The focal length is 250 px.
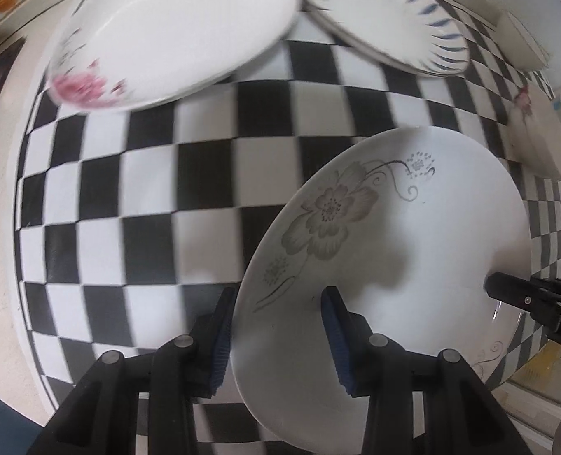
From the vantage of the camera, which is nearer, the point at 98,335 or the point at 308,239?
the point at 308,239

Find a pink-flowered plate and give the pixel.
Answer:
(170, 29)

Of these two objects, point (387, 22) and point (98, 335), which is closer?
point (98, 335)

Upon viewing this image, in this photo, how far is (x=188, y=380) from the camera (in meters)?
0.06

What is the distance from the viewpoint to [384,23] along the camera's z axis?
0.17 metres

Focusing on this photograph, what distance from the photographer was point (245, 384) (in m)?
0.10

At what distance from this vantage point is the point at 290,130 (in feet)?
0.52

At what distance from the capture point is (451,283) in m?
0.13

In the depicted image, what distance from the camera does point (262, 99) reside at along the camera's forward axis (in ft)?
0.51

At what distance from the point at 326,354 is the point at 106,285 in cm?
14.2

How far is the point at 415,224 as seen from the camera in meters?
0.13

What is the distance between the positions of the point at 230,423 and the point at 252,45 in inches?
10.89

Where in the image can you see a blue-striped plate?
(384, 17)

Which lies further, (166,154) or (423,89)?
(423,89)

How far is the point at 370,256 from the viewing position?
0.13 m

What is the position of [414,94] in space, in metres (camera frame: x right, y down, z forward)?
(0.115, -0.114, 0.172)

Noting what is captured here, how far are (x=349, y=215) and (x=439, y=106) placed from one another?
16.4 centimetres

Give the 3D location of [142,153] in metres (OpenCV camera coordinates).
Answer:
(-0.090, -0.048, 0.142)

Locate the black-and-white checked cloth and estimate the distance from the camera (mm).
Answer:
(145, 210), 142 mm

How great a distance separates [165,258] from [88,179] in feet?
0.27
